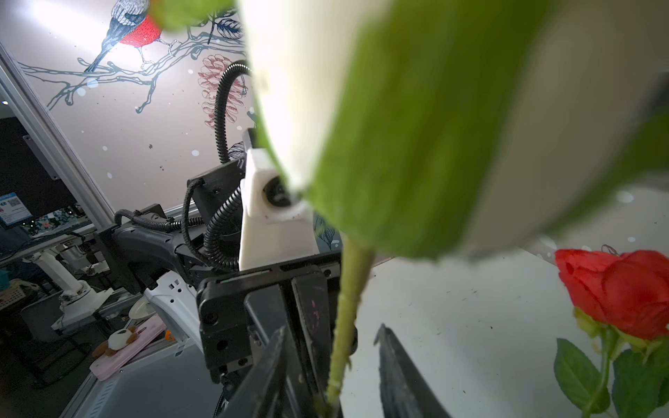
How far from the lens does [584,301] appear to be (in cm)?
17.4

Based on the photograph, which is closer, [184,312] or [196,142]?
[184,312]

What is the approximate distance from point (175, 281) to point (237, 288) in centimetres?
35.9

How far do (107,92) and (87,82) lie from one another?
36 millimetres

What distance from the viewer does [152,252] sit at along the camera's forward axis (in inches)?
12.32

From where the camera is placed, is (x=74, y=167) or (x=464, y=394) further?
(x=74, y=167)

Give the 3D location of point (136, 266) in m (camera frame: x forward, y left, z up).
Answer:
(0.373, 0.313, -0.092)

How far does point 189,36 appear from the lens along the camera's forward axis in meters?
0.546

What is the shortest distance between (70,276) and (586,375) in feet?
5.091

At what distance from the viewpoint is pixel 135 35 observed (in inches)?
20.42

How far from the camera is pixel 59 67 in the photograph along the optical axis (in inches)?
19.64

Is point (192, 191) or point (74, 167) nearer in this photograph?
point (192, 191)

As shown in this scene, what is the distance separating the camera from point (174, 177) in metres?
0.622

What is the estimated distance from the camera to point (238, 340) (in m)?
0.142

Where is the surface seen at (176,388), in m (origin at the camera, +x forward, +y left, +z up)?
(0.588, 0.395, -0.432)

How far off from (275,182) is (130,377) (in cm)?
89.6

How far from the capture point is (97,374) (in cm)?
67.3
